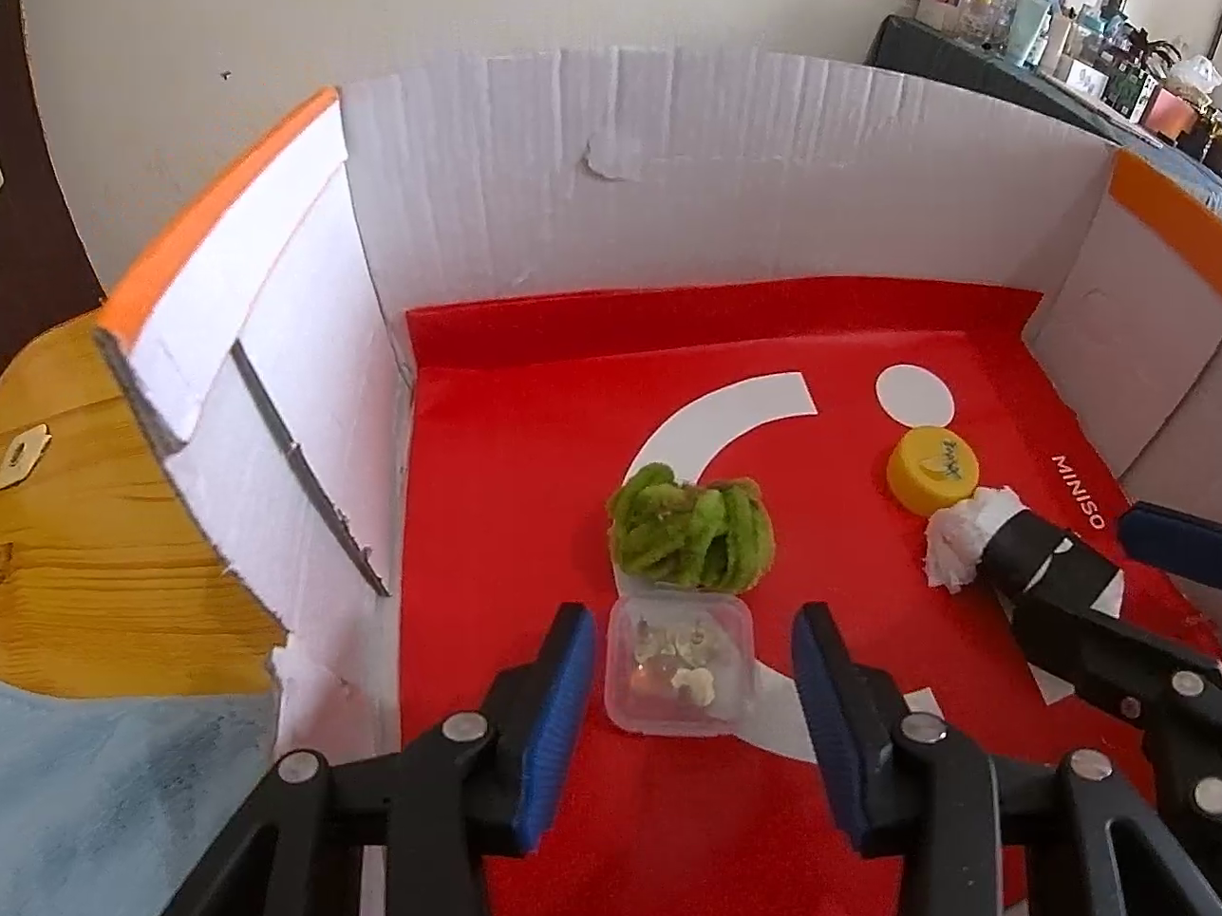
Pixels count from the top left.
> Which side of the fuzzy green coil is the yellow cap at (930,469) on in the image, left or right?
right
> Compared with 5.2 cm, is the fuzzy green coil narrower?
yep
